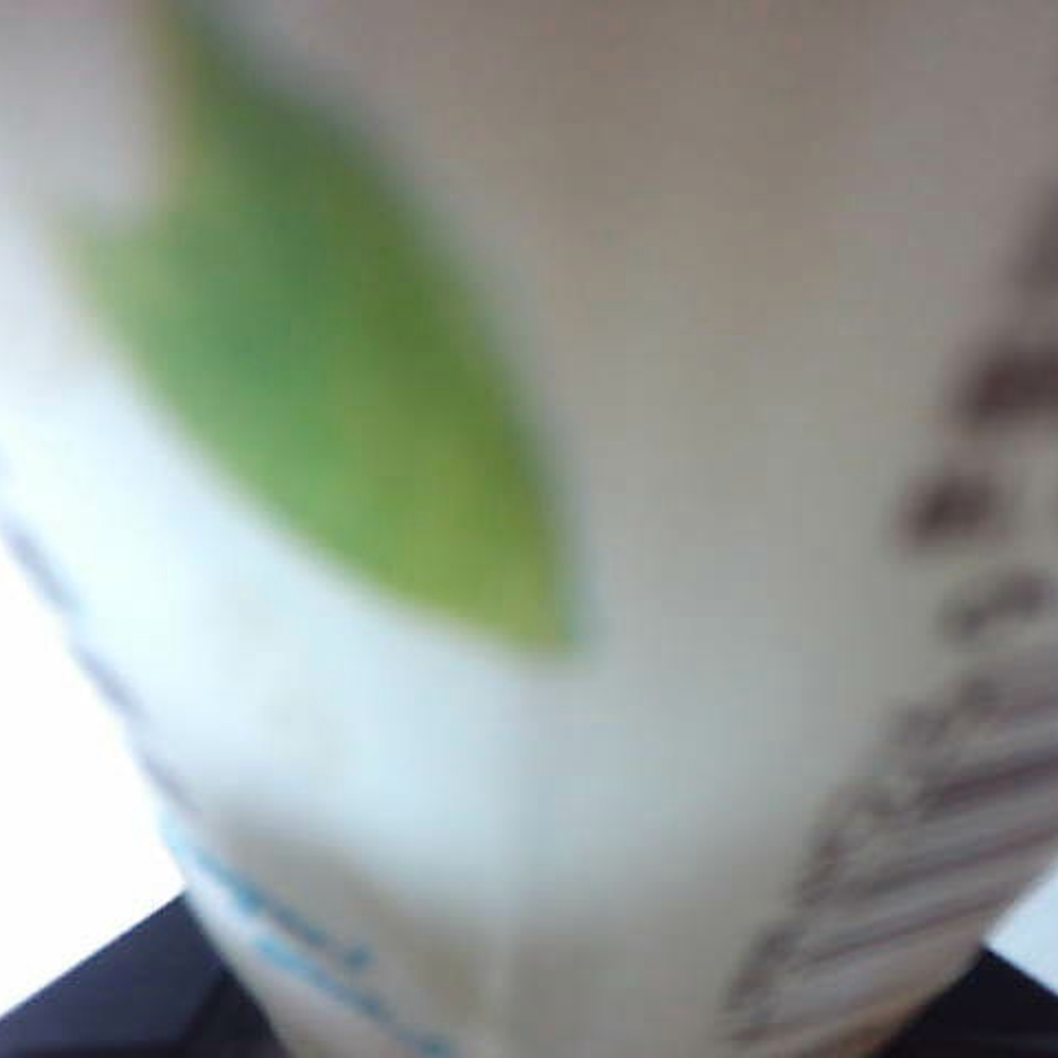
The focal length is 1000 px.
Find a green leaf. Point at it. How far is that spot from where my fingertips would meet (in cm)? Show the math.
Where the fingertips would meet: pixel (545, 770), depth ≈ 12.3 cm
Green leaf: pixel (283, 298), depth ≈ 3.6 cm
Ahead = object depth - fingertip depth = 3.6 - 12.3 = -8.7 cm
Right of the fingertips ≈ -1.0 cm
Down from the fingertips ≈ -3.8 cm
Straight-line distance = √(ahead² + right² + down²) = √((-8.7)² + (-1.0)² + (-3.8)²) = 9.5 cm
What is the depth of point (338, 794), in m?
0.051
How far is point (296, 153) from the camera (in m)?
0.034
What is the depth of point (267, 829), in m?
0.057
